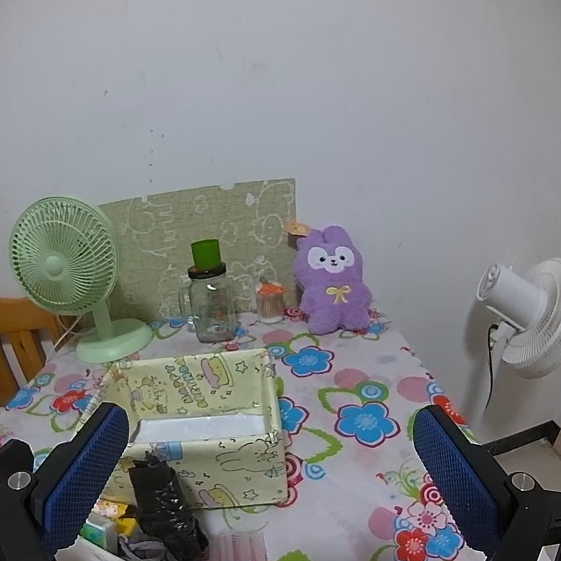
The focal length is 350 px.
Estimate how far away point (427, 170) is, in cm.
67.8
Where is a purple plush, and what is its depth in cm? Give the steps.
Pixel: (332, 283)
Edges: (300, 288), (362, 276)
Apparent span = √((362 − 300)² + (288 − 276)²) = 63 px
Physical span ≈ 12.4 cm
Distance = focal length × physical span ÷ apparent span = 350 × 12.4 ÷ 63 = 68.9 cm
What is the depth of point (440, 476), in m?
0.082
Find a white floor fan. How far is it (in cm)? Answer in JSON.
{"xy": [536, 317], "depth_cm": 59.2}
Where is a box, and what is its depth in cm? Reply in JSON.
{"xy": [228, 462], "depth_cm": 27.3}
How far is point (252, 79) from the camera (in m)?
0.597
